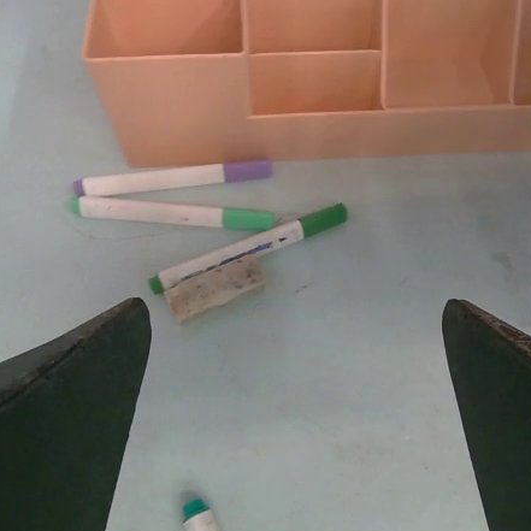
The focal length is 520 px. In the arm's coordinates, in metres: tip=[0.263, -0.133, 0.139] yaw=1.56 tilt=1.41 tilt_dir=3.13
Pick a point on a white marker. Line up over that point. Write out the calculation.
White marker: pixel (94, 207)
Going straight down, the gripper lands at: (283, 418)
Error right in the image ≈ -0.114 m
Error up in the image ≈ 0.119 m
Image right, in the arm's axes = (cos(yaw), sin(yaw)) = (cos(1.56), sin(1.56)) = (0.011, 1.000)
Image up, in the arm's axes = (-sin(yaw), cos(yaw)) = (-1.000, 0.011)
Move = error right * image right + error up * image up = -0.114 * (0.011, 1.000) + 0.119 * (-1.000, 0.011) = (-0.120, -0.113) m
Target = tip + move = (0.263, -0.133) + (-0.120, -0.113) = (0.143, -0.246) m
Length of the move = sqrt((-0.120)^2 + (-0.113)^2) = 0.165 m
Lined up already (within 0.02 m)? 0.165 >= 0.02, so no
